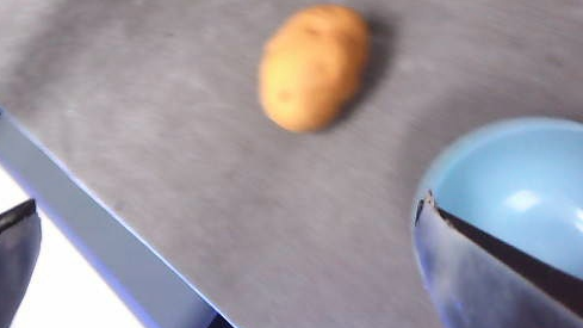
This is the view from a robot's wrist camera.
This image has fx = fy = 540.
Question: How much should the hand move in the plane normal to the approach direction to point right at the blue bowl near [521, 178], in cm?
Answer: Right: 17.0 centimetres, then down: 7.8 centimetres

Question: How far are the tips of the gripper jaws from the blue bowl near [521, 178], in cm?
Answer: 24.8 centimetres

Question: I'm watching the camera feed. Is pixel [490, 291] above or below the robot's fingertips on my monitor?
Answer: Below

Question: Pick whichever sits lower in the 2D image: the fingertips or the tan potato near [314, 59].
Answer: The fingertips

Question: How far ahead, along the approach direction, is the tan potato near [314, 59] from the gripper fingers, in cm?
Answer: 22.5 centimetres

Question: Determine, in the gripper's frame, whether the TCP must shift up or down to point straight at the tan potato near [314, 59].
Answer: Down

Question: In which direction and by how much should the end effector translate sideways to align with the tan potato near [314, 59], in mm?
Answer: Right: 56 millimetres

